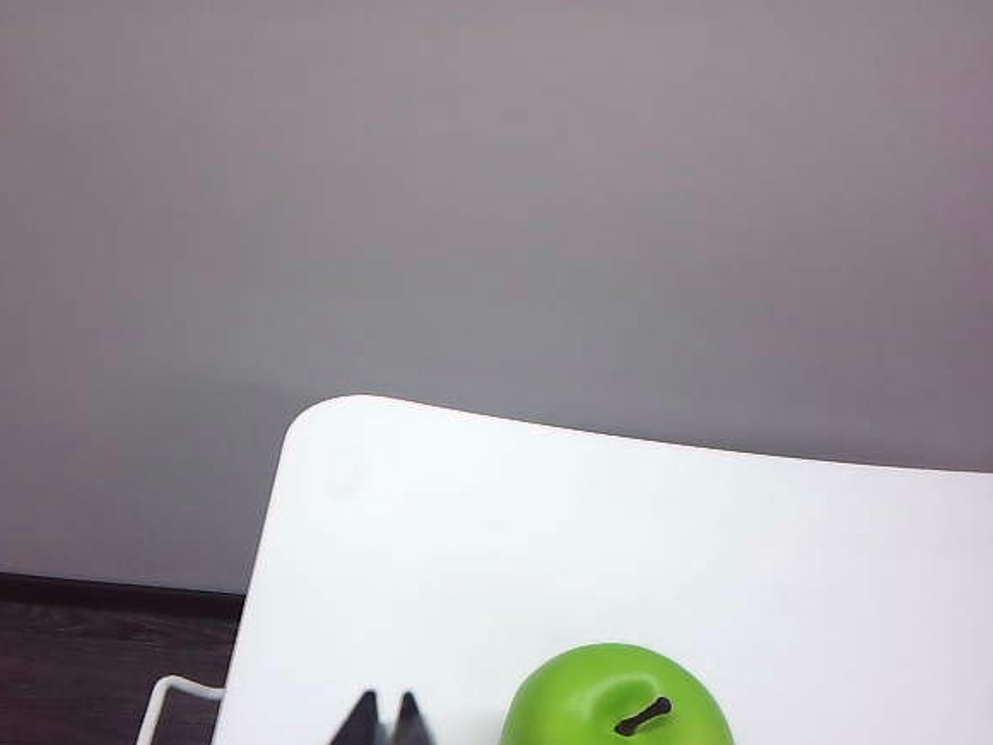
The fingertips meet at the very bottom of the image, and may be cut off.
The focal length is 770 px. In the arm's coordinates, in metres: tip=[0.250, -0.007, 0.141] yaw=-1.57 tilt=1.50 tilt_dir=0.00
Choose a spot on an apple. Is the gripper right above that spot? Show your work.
Apple: pixel (617, 737)
Going straight down, the gripper lands: below the image
Offset right in the image ≈ 0.072 m
Offset up in the image ≈ 0.095 m
Image right, in the arm's axes = (cos(yaw), sin(yaw)) = (cos(-1.57), sin(-1.57)) = (0.001, -1.000)
Image up, in the arm's axes = (-sin(yaw), cos(yaw)) = (1.000, 0.001)
Move = offset right · image right + offset up · image up = 0.072 · (0.001, -1.000) + 0.095 · (1.000, 0.001) = (0.095, -0.072) m
New position = tip + move = (0.250, -0.007) + (0.095, -0.072) = (0.345, -0.079) m
Distance to move = √(0.095² + (-0.072)²) = 0.119 m
Lined up (within 0.02 m)? 0.119 ≥ 0.02, so no
